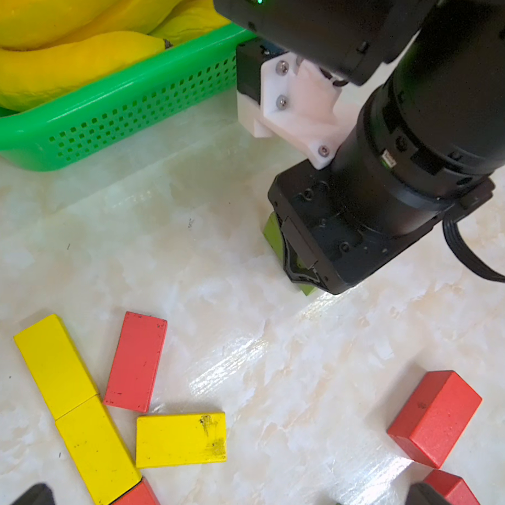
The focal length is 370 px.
Physically, the yellow block at (175, 439) is about 5.9 cm in length.
A gripper closing on the red stem block at (131, 382) needs an opening of about 3.0 cm.
